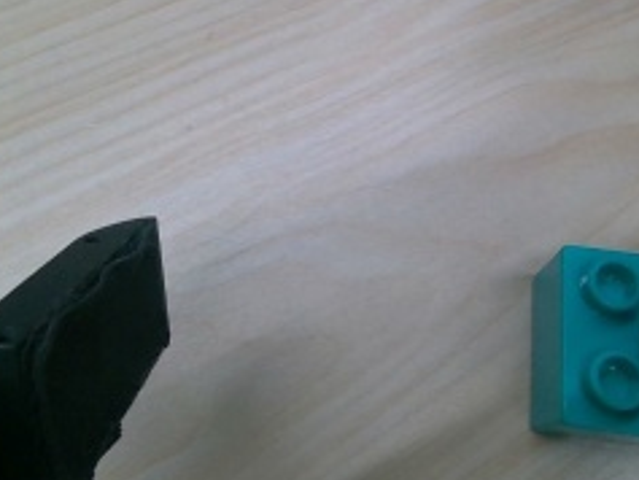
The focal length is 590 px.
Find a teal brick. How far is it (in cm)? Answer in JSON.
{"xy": [610, 346], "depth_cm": 10.1}
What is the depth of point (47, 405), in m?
0.062
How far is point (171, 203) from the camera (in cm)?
13.2
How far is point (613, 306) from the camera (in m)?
0.101
